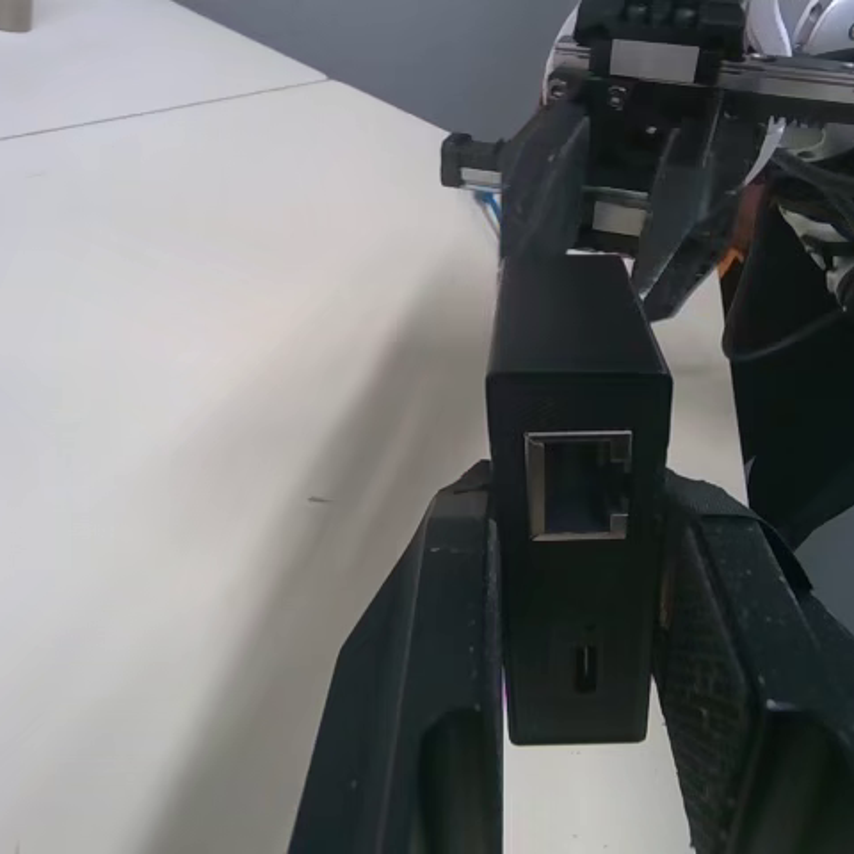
Based on the photo, the length of the box seen at x=573, y=429 is estimated at 3 inches.
